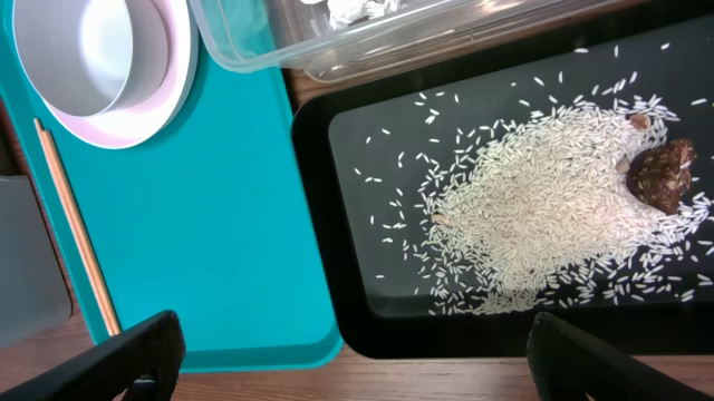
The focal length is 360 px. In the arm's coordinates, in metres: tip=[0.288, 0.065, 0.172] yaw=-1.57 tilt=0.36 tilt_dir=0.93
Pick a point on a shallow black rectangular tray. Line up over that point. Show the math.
Shallow black rectangular tray: pixel (658, 328)
Spot straight below the gripper: (426, 197)
Offset right in the picture ~ 0.144 m
Offset up in the picture ~ -0.066 m
Picture right, in the arm's axes = (cos(yaw), sin(yaw)) = (cos(-1.57), sin(-1.57)) = (0.001, -1.000)
Picture up, in the arm's axes = (-sin(yaw), cos(yaw)) = (1.000, 0.001)
Move = offset right * picture right + offset up * picture up = 0.144 * (0.001, -1.000) + (-0.066) * (1.000, 0.001) = (-0.066, -0.144) m
Goal = tip + move = (0.288, 0.065) + (-0.066, -0.144) = (0.222, -0.079) m
Length of the move = sqrt((-0.066)**2 + (-0.144)**2) = 0.158 m
Lined up to begin with (within 0.02 m)? 0.158 >= 0.02, so no
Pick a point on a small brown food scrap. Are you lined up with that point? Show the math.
Small brown food scrap: pixel (661, 167)
Spot straight below the gripper: (426, 197)
Offset right in the picture ~ 0.125 m
Offset up in the picture ~ 0.031 m
Picture right, in the arm's axes = (cos(yaw), sin(yaw)) = (cos(-1.57), sin(-1.57)) = (0.001, -1.000)
Picture up, in the arm's axes = (-sin(yaw), cos(yaw)) = (1.000, 0.001)
Move = offset right * picture right + offset up * picture up = 0.125 * (0.001, -1.000) + 0.031 * (1.000, 0.001) = (0.031, -0.125) m
Goal = tip + move = (0.288, 0.065) + (0.031, -0.125) = (0.319, -0.060) m
Length of the move = sqrt(0.031**2 + (-0.125)**2) = 0.129 m
Lined up (within 0.02 m)? 0.129 >= 0.02, so no
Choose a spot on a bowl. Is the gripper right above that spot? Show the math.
Bowl: pixel (90, 42)
Spot straight below the gripper: (426, 197)
Offset right in the picture ~ -0.298 m
Offset up in the picture ~ 0.119 m
Picture right, in the arm's axes = (cos(yaw), sin(yaw)) = (cos(-1.57), sin(-1.57)) = (0.001, -1.000)
Picture up, in the arm's axes = (-sin(yaw), cos(yaw)) = (1.000, 0.001)
Move = offset right * picture right + offset up * picture up = -0.298 * (0.001, -1.000) + 0.119 * (1.000, 0.001) = (0.119, 0.298) m
Goal = tip + move = (0.288, 0.065) + (0.119, 0.298) = (0.407, 0.363) m
Length of the move = sqrt(0.119**2 + 0.298**2) = 0.321 m
Lined up (within 0.02 m)? 0.321 >= 0.02, so no
